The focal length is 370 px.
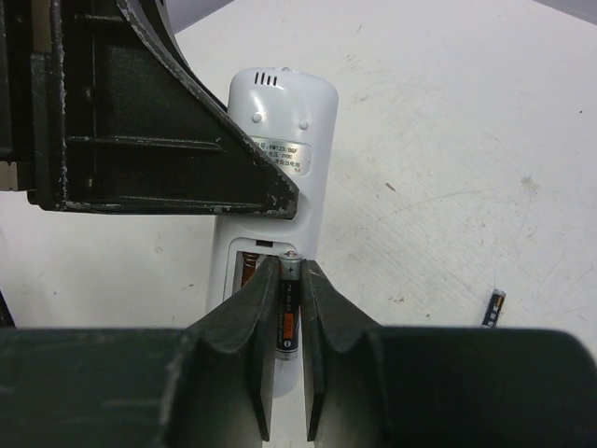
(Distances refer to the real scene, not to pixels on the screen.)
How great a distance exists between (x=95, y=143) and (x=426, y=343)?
12.6 cm

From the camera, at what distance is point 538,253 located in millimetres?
311

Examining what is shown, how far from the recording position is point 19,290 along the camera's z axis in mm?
349

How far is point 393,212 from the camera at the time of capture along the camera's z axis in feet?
1.136

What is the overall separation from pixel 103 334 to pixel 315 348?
50 millimetres

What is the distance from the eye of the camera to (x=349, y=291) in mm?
313

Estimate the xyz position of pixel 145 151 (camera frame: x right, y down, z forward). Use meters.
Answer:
(-0.054, -0.025, 0.130)

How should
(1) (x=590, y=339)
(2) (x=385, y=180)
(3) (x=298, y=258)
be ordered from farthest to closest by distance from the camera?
(2) (x=385, y=180)
(1) (x=590, y=339)
(3) (x=298, y=258)

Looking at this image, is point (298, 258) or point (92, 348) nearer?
point (92, 348)

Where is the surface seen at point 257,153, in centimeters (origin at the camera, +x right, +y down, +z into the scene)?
(-1.4, -2.6, 13.8)

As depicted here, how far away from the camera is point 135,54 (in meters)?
0.126

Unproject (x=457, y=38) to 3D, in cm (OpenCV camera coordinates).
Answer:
(20.4, -23.3, 46.1)

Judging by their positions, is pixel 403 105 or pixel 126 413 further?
pixel 403 105

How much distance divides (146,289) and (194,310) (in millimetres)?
52

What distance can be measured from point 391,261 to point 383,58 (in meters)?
0.276

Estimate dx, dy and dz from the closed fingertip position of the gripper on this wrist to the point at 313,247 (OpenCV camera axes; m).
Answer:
(0.011, -0.008, 0.012)

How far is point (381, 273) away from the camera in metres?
0.318

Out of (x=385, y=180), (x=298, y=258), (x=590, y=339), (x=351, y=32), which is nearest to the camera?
(x=298, y=258)

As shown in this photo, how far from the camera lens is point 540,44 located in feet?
1.444

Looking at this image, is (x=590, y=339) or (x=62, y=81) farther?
(x=590, y=339)

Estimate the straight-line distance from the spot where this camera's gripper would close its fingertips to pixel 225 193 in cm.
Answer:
4.0

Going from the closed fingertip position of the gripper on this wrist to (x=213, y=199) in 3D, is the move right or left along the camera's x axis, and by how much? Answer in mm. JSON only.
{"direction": "left", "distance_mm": 28}

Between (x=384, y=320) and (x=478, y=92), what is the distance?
0.286 metres

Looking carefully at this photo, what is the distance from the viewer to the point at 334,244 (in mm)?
337

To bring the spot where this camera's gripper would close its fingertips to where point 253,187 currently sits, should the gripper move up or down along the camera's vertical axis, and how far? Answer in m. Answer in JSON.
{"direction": "up", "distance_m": 0.032}

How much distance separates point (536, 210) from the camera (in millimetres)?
331

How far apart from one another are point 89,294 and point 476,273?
34.7cm
